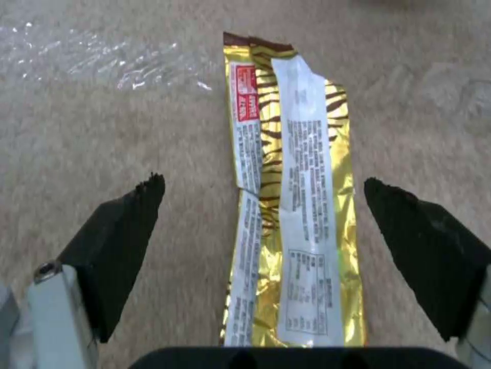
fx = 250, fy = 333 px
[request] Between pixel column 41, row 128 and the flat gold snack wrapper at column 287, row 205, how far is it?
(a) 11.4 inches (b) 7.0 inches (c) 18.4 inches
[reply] b
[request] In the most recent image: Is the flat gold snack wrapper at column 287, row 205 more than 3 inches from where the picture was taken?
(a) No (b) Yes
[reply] b
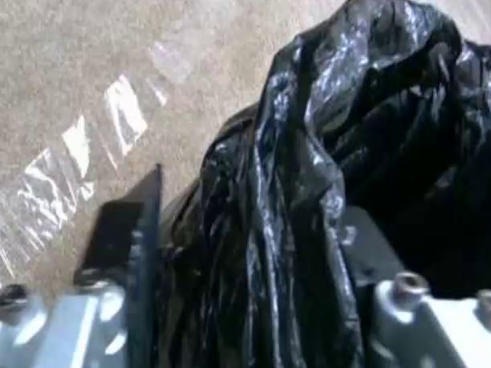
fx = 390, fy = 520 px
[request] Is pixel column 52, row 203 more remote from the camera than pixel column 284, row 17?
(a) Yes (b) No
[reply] b
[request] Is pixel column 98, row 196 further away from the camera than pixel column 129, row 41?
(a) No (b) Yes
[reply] a
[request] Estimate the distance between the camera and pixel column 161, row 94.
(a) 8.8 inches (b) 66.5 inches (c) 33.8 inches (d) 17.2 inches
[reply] d
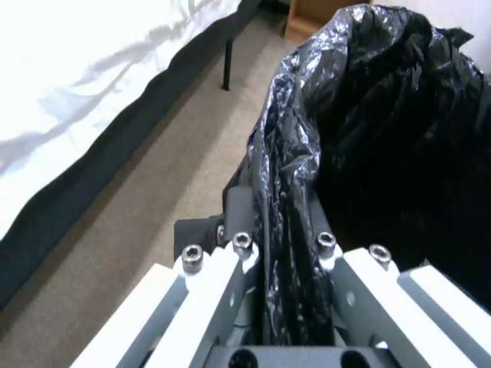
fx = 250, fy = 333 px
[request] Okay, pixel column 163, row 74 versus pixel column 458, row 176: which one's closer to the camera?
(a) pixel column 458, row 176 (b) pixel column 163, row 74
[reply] a
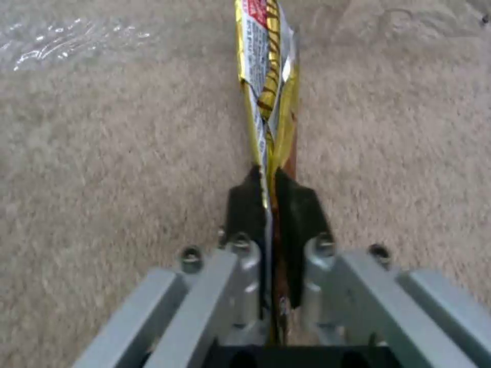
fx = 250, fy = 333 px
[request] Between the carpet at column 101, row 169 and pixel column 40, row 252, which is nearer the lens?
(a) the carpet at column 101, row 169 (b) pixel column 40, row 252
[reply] b
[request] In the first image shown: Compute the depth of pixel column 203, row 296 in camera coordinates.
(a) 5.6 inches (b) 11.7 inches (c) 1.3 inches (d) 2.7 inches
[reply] a
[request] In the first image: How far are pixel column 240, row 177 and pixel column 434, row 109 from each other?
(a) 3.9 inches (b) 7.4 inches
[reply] b
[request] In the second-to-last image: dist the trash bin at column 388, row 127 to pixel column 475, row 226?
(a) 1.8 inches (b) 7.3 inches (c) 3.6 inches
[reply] c
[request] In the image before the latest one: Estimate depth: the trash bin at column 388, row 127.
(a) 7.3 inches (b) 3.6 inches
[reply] a
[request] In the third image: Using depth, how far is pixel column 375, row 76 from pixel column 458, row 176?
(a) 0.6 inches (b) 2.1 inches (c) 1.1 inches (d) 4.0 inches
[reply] d
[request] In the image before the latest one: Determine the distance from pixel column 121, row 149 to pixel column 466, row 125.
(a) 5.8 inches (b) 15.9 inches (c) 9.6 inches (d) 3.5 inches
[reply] b
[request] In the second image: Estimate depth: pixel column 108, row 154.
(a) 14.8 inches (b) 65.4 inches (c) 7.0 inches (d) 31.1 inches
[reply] a
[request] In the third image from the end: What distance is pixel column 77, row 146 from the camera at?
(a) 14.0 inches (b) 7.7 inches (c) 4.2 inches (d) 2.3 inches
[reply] a
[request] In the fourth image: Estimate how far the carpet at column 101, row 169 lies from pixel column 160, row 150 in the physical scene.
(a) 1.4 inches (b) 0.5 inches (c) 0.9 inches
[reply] a
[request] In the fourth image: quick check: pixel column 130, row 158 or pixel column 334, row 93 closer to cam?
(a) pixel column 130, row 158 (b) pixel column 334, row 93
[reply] a
